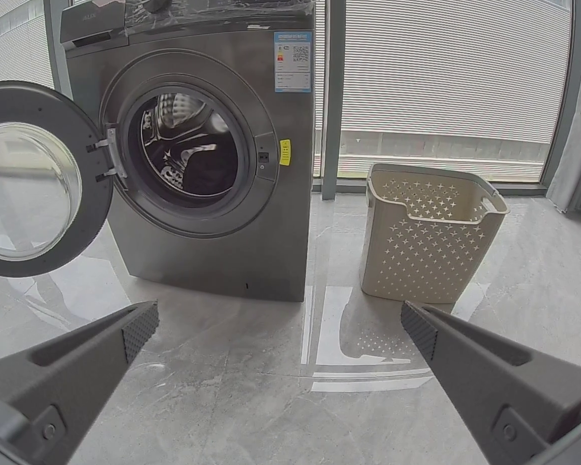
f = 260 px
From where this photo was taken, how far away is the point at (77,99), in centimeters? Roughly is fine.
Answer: 46cm
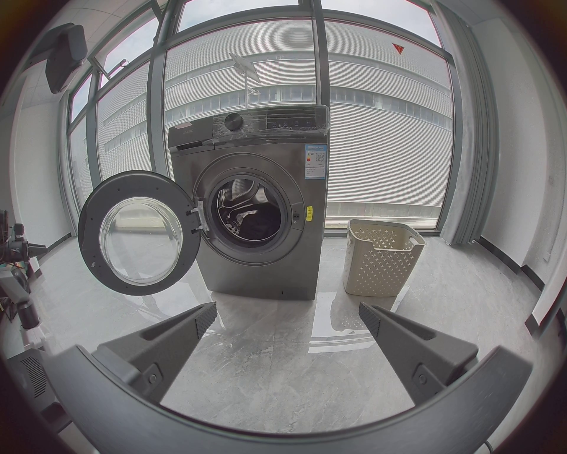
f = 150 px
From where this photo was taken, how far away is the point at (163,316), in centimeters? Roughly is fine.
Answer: 59cm
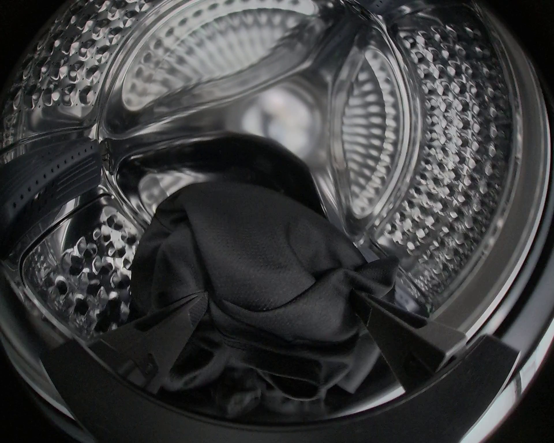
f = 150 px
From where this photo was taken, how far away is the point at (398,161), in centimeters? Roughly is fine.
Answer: 21cm
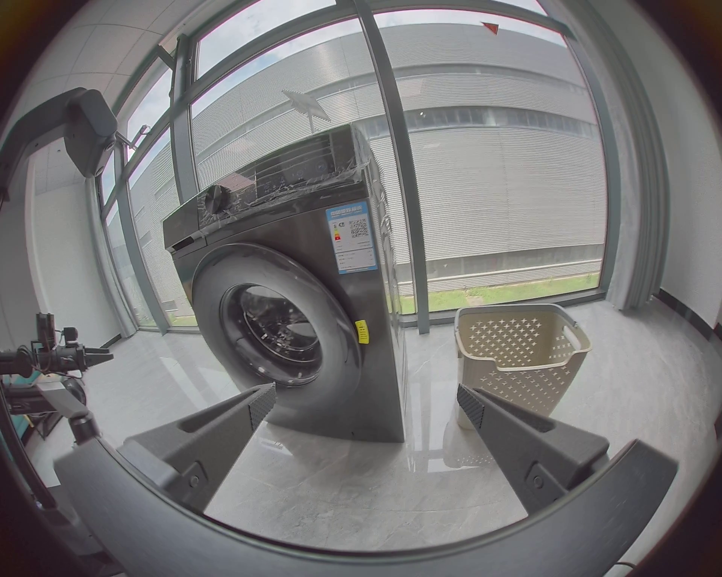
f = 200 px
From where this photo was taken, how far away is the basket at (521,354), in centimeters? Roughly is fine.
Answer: 58cm
